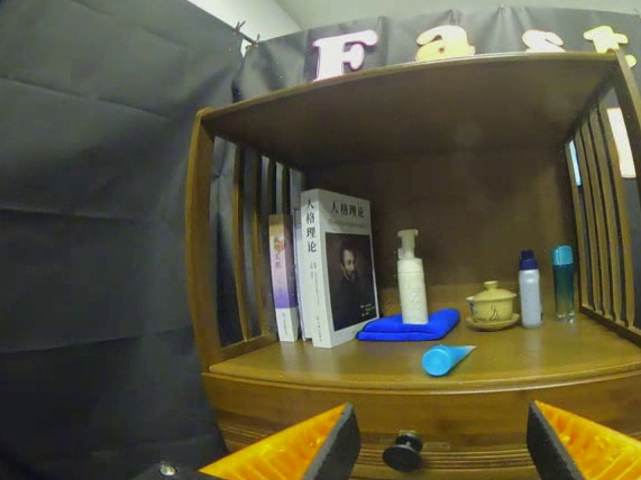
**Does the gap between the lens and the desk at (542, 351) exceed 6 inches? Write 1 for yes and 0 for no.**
1

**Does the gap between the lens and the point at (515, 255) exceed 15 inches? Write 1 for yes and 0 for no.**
1

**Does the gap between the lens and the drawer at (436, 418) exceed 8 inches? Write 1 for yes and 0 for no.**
1

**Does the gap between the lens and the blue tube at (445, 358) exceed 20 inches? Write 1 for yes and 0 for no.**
0

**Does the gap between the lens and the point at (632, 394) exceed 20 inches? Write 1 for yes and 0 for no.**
0

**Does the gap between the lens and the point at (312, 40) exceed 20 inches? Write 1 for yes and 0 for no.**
1

